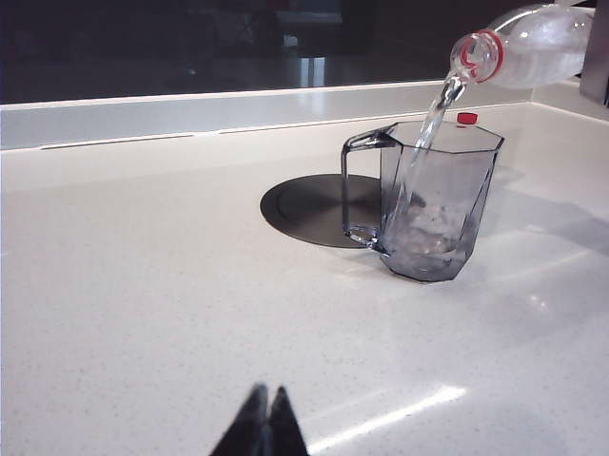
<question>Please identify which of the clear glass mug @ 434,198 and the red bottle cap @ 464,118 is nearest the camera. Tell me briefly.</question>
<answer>That's the clear glass mug.</answer>
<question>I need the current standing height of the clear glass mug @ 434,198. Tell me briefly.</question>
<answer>Its top is 10.2 centimeters up.</answer>
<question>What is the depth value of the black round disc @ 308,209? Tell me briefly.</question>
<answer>Roughly 42.3 centimeters from the viewpoint.</answer>
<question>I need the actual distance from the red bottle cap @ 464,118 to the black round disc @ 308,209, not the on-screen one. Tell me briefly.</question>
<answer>Approximately 46.0 centimeters.</answer>
